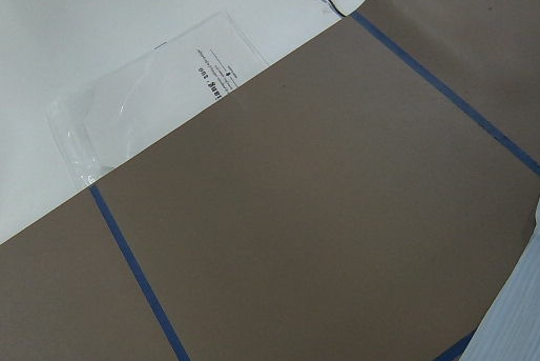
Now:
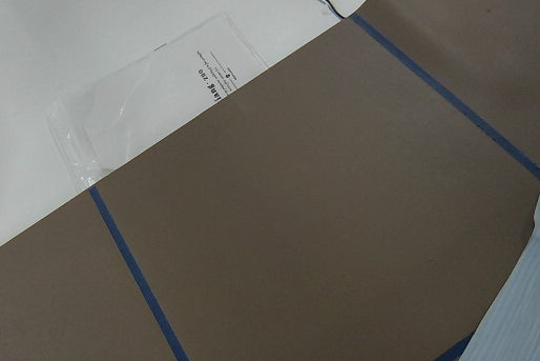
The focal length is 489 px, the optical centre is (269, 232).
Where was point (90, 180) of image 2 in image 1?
[91, 178]
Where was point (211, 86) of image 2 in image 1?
[212, 85]
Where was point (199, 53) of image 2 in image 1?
[199, 51]
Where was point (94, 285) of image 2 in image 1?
[94, 284]
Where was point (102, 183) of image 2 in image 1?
[102, 181]
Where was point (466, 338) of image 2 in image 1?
[468, 336]
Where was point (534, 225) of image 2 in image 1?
[535, 224]
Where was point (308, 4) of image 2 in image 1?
[308, 3]
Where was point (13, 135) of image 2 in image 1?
[13, 133]
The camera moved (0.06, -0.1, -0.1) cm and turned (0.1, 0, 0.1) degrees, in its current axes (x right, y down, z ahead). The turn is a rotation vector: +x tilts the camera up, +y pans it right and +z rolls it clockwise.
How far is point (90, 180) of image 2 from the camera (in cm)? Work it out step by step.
Match in image 1: (91, 178)
Lens distortion: small
With the camera's turn undone = (91, 178) rotated by (-0.1, 0, -0.1) degrees = (91, 179)
Parallax in x = 91 - 90 = 1 px, too small to triangulate
Depth: about 74.4 cm
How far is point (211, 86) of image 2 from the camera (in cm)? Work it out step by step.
Match in image 1: (212, 85)
Lens distortion: small
With the camera's turn undone = (212, 85) rotated by (-0.1, 0, -0.1) degrees = (212, 86)
Parallax in x = 212 - 211 = 1 px, too small to triangulate
Depth: about 77.1 cm
